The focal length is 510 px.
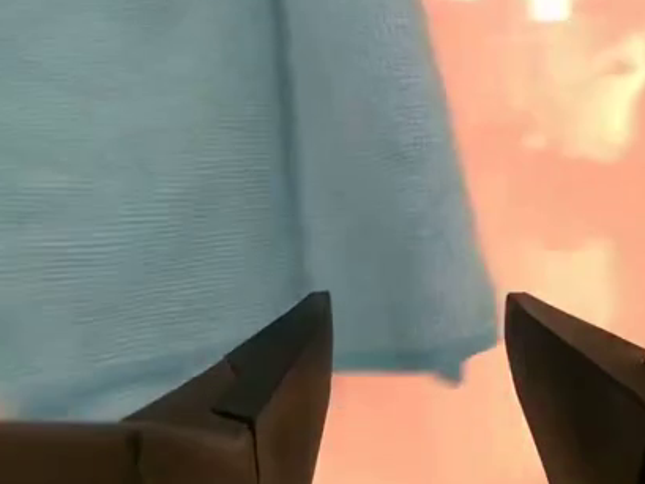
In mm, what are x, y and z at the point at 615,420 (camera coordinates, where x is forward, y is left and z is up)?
(64, -39, -24)

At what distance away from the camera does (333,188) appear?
0.150 meters

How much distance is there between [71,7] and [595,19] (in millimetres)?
210

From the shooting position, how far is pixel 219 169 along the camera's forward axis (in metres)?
0.148

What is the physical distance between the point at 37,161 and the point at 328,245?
0.077m

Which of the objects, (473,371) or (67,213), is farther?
(473,371)

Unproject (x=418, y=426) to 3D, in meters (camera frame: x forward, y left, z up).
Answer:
(0.175, -0.034, -0.064)

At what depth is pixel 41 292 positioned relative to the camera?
0.130m

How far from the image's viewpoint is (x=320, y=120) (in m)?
0.151

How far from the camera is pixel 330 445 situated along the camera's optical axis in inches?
6.38

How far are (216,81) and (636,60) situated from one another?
0.203 m

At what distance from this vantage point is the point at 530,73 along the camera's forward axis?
20.1cm

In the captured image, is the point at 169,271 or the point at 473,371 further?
the point at 473,371

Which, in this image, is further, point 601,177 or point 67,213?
point 601,177

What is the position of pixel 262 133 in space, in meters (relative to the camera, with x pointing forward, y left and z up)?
(0.154, 0.017, 0.032)

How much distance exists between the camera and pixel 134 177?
0.139 meters

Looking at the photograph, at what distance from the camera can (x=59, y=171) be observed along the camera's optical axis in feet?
0.434

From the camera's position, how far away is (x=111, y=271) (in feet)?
0.445

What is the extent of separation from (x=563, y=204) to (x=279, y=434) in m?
0.180

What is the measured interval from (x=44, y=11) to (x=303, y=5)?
0.220ft

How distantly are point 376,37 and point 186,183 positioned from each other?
68mm
